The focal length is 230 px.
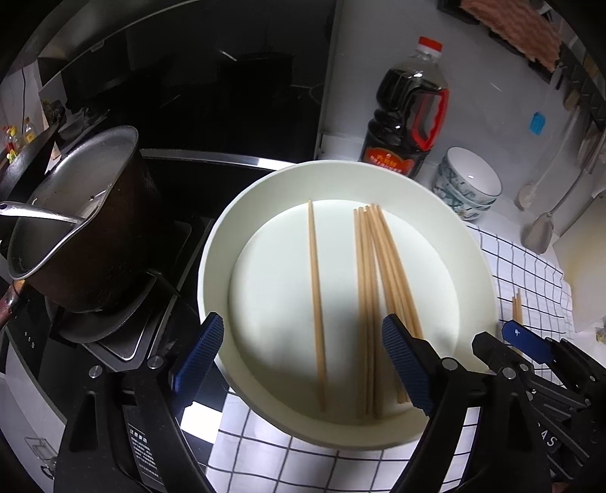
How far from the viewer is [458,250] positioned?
24.1 centimetres

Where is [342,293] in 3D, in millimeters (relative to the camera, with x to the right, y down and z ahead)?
(40, 40, 232)

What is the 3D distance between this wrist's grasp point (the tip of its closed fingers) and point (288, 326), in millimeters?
87

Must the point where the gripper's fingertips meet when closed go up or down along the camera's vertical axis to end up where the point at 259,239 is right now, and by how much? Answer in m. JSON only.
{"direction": "up", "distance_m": 0.051}

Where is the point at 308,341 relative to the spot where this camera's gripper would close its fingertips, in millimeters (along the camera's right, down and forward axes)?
(5, 46, 73)

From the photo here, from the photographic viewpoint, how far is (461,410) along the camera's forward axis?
4.5 centimetres

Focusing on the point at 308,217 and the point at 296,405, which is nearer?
the point at 296,405

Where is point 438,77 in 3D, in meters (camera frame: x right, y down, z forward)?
(0.173, -0.225, 0.195)

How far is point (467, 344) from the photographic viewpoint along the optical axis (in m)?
0.189

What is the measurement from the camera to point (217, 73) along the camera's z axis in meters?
0.246

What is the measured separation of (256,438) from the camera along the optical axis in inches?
6.35

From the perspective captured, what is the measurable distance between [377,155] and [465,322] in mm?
248

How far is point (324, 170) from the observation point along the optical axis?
0.865 feet

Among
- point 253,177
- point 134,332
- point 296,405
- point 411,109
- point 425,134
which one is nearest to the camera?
point 296,405

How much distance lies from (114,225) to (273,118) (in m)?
0.266

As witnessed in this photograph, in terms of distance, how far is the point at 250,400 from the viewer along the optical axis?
12.2cm

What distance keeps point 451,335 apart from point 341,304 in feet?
0.450

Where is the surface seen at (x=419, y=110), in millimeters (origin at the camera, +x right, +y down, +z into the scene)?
(148, -183, 229)

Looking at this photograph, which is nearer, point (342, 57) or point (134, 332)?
point (134, 332)

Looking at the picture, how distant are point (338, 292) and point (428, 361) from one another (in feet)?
0.528

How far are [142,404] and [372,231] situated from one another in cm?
27.5

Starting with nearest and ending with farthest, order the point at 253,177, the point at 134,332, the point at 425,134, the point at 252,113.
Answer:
1. the point at 134,332
2. the point at 425,134
3. the point at 252,113
4. the point at 253,177

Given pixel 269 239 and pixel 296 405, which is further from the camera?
pixel 269 239

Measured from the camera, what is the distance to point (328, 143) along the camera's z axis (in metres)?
0.395

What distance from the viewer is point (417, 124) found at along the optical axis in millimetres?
248

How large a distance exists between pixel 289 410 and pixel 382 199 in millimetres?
267

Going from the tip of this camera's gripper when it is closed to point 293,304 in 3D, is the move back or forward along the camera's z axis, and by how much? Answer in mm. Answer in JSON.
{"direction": "forward", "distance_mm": 92}
